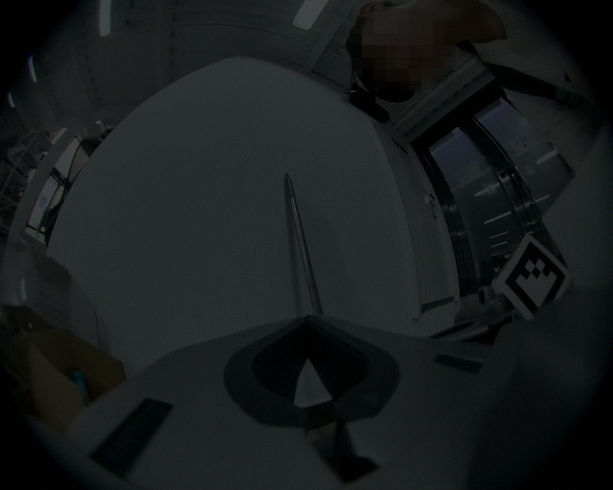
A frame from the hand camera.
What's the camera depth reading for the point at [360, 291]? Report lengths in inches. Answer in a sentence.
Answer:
The point at [360, 291] sits 17.3 inches from the camera.
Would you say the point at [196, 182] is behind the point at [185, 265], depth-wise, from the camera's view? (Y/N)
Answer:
Y.
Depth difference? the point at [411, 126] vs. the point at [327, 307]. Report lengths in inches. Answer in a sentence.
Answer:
In this image, the point at [411, 126] is behind the point at [327, 307] by roughly 54.1 inches.
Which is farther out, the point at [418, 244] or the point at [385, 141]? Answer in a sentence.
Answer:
Of the point at [418, 244] and the point at [385, 141], the more distant from the viewpoint is the point at [385, 141].
